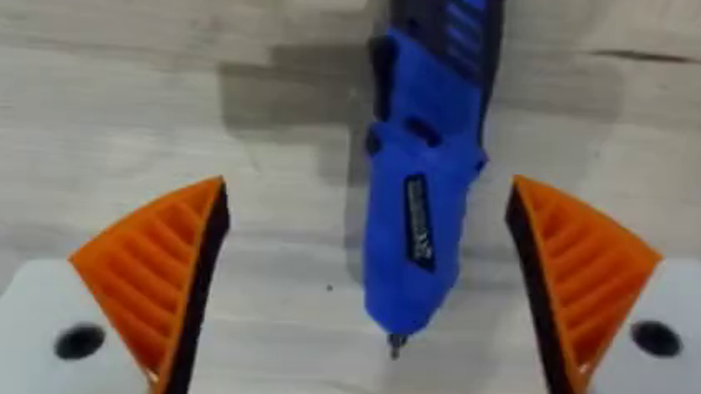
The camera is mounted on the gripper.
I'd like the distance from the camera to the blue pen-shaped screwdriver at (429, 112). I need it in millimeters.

Maybe 257 mm.

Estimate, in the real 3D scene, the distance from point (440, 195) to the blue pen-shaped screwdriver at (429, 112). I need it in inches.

Around 1.6 in, point to point.

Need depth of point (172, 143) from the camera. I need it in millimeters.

That's 300 mm.

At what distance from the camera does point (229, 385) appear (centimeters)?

37.9 cm from the camera.

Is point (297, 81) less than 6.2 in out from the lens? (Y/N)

N

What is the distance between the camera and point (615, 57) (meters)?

Somewhere near 0.288 m.

